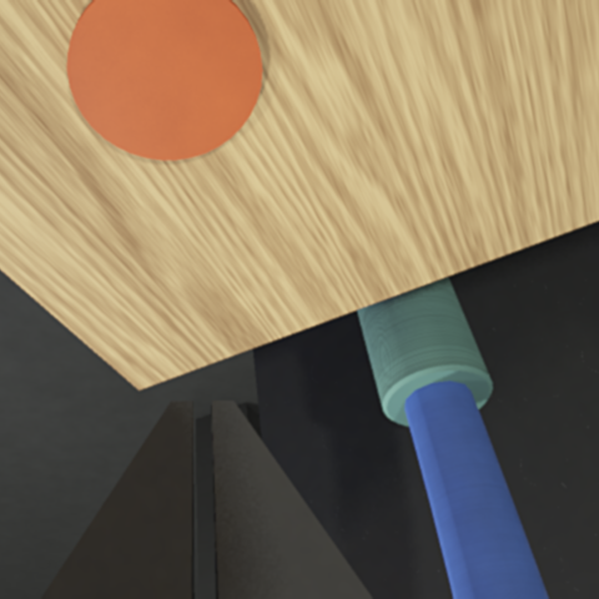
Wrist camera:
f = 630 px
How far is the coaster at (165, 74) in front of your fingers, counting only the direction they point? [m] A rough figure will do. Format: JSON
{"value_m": 0.24}

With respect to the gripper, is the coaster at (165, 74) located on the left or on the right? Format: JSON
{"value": "left"}

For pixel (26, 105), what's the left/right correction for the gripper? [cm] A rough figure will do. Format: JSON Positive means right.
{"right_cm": -9}

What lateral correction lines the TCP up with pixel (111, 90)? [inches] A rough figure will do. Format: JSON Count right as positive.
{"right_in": -2}

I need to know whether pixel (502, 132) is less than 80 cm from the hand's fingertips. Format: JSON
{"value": true}

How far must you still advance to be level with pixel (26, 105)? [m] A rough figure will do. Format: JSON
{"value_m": 0.24}

